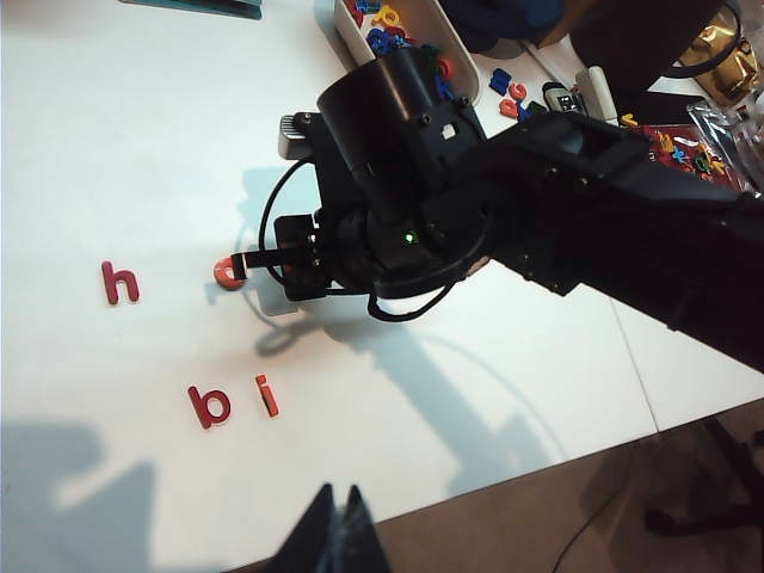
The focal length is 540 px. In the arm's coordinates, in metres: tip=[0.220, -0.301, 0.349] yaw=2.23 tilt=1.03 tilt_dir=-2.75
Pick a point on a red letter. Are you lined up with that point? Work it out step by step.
Red letter: at (208, 418)
Where the gripper would land if lowered straight down: (172, 544)
Gap right in the picture ≈ 0.007 m
Gap up in the picture ≈ 0.081 m
Picture right, in the arm's axes = (cos(yaw), sin(yaw)) = (cos(2.23), sin(2.23)) = (-0.612, 0.790)
Picture up, in the arm's axes = (-sin(yaw), cos(yaw)) = (-0.790, -0.612)
Move = gap right × picture right + gap up × picture up = 0.007 × (-0.612, 0.790) + 0.081 × (-0.790, -0.612) = (-0.068, -0.044) m
Target = tip + move = (0.220, -0.301) + (-0.068, -0.044) = (0.152, -0.345) m
Distance to move = √((-0.068)² + (-0.044)²) = 0.081 m
Lined up (within 0.02 m)? 0.081 ≥ 0.02, so no
